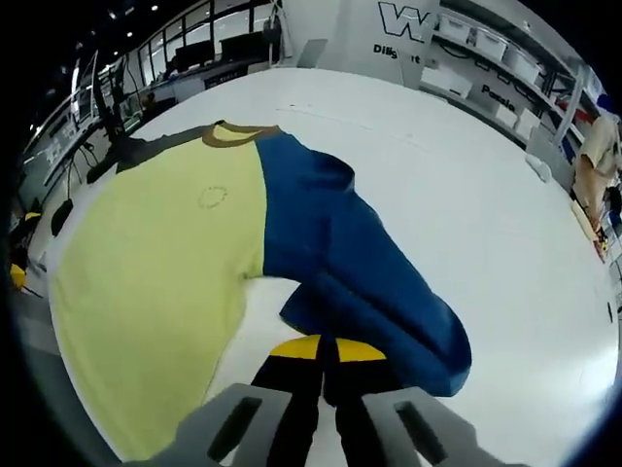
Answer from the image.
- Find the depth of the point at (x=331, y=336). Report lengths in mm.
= 112
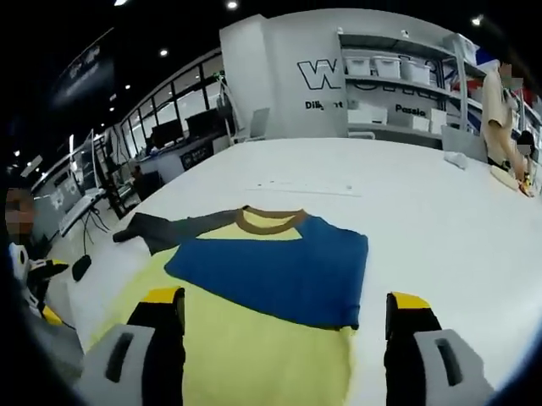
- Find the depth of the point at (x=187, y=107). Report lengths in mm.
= 3076
